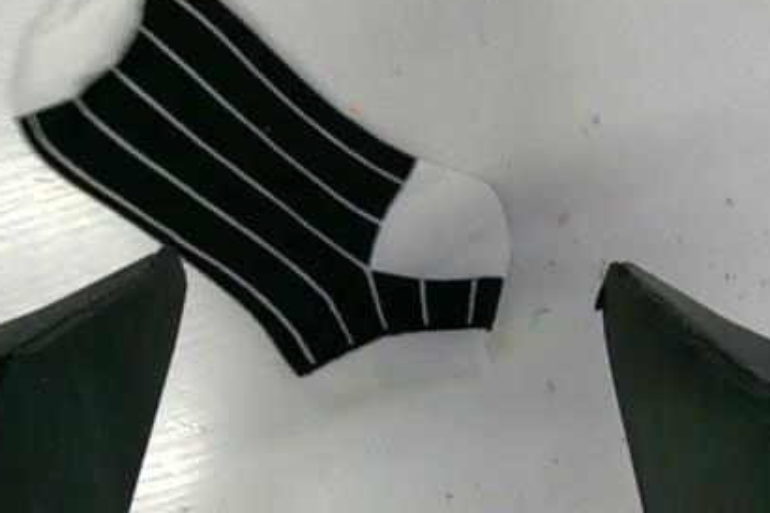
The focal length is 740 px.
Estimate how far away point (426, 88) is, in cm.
28.4
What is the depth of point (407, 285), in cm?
27.2
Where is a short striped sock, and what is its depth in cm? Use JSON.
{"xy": [265, 175], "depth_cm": 26.6}
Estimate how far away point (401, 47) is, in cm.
28.3
